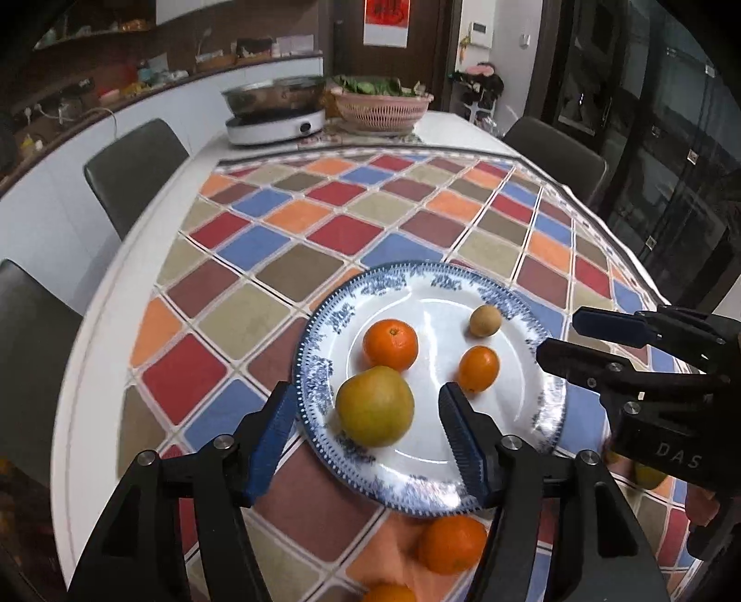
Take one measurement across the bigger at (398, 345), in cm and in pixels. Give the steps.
Real size ≈ 4.0 cm
Opposite edges: (363, 338), (418, 350)
Apparent size = √((418 − 363)² + (350 − 338)²) = 56 px
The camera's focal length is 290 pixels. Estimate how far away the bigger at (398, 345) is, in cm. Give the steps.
Depth = focal length × real size ÷ apparent size = 290 × 4.0 ÷ 56 = 20.7 cm
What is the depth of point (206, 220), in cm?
33.9
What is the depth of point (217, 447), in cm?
7.0
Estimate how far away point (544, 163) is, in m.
0.58
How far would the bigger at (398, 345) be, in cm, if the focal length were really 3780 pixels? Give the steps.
Depth = focal length × real size ÷ apparent size = 3780 × 4.0 ÷ 56 = 270.0 cm
